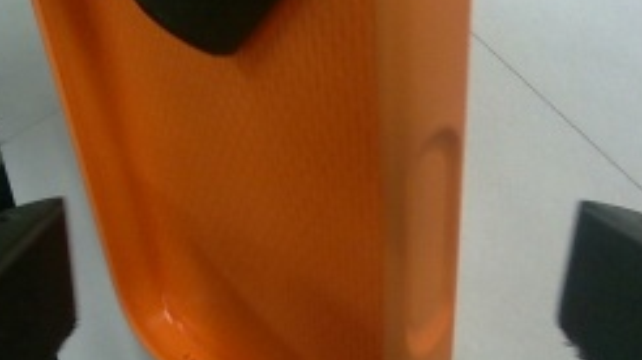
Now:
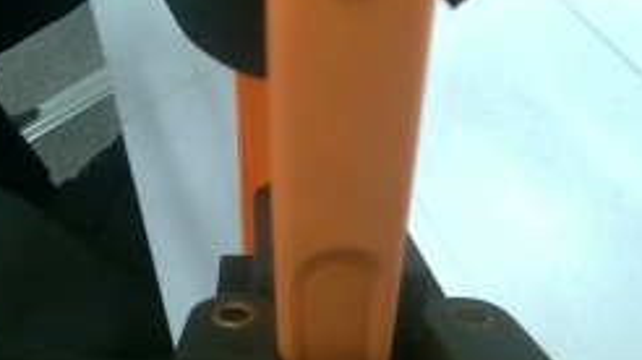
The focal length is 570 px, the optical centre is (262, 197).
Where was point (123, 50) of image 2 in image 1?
[1, 68]
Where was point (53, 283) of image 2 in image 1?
out of view
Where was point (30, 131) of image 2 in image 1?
out of view
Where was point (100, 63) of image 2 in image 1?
out of view
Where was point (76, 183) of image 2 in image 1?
out of view
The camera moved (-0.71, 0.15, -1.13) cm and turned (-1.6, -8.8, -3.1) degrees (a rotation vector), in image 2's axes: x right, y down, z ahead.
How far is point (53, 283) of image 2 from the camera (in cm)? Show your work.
Same point in image 1: out of view, so can't triangulate
Depth ≈ 25.9 cm
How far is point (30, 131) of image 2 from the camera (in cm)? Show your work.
Same point in image 1: out of view, so can't triangulate
Depth ≈ 132.3 cm
